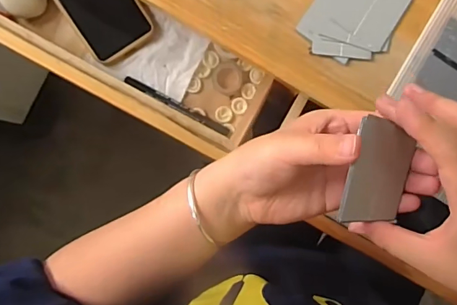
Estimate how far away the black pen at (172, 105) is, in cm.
52.1
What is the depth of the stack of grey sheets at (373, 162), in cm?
26.7
